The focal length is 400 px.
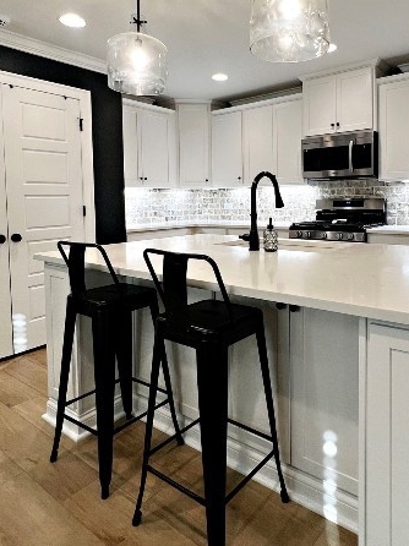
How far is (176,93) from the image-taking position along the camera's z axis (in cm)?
482

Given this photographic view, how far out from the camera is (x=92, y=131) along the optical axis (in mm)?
3884

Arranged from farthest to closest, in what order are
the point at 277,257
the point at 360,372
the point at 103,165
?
the point at 103,165 → the point at 277,257 → the point at 360,372

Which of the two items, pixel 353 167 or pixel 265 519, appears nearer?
pixel 265 519

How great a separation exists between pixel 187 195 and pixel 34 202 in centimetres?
266

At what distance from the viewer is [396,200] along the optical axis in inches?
155

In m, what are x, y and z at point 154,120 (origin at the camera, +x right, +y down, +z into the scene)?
(-0.61, -1.94, 4.91)

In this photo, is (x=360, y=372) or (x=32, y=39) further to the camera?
(x=32, y=39)

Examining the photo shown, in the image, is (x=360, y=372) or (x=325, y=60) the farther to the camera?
(x=325, y=60)

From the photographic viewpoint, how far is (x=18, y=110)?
336 centimetres

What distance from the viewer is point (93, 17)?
2798mm

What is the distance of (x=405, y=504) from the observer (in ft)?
3.67

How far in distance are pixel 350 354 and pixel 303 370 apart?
0.23m

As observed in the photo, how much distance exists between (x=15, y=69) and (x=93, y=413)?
2.79 meters

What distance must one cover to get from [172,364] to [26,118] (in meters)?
2.52

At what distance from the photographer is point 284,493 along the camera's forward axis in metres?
1.77

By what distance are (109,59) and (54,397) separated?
1.91m

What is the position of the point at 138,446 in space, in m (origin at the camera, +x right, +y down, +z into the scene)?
(-0.31, 0.87, 2.29)

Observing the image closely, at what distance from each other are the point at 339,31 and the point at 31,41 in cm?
255

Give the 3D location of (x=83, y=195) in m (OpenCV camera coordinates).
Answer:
(-1.11, -0.77, 3.89)

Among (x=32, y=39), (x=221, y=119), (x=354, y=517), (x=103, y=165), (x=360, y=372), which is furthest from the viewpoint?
(x=221, y=119)

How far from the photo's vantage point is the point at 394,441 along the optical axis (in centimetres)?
111

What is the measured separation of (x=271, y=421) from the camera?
1.63 meters
